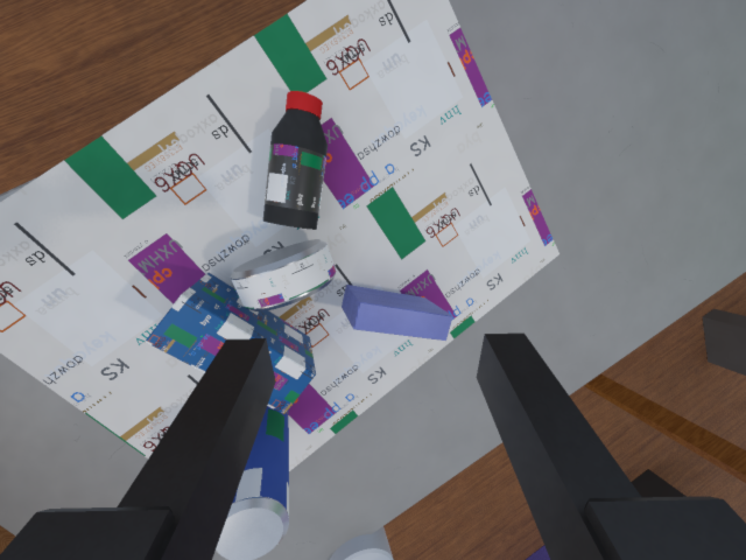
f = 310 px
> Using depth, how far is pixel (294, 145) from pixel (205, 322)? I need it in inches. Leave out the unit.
6.0
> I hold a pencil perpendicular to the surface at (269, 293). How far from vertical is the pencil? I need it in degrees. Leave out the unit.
19
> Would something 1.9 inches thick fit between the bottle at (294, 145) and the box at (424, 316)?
yes
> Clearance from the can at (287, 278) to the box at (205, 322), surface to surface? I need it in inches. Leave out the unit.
0.2
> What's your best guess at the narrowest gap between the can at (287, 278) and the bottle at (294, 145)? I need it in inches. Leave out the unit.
0.3
